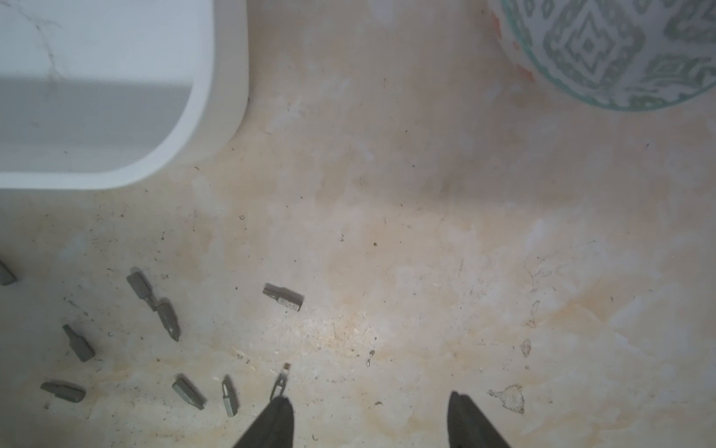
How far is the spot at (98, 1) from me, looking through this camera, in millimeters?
The depth is 155 millimeters.

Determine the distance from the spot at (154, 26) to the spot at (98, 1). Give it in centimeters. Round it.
It comes to 3 centimeters.

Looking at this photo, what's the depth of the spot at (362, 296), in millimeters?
Depth: 183 millimeters.

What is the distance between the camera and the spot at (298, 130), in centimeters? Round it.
Its depth is about 17 centimeters.

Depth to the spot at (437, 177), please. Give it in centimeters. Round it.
Looks like 17 centimeters.

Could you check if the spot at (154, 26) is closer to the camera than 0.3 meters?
Yes.

